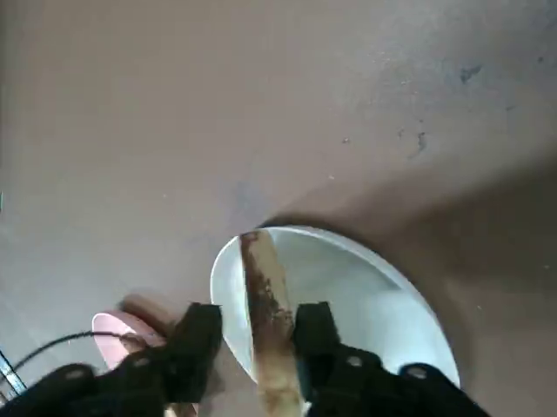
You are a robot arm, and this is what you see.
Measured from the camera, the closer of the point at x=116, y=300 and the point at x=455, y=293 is the point at x=455, y=293.
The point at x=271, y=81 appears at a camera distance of 19 cm.
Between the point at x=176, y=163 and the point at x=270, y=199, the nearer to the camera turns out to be the point at x=270, y=199.
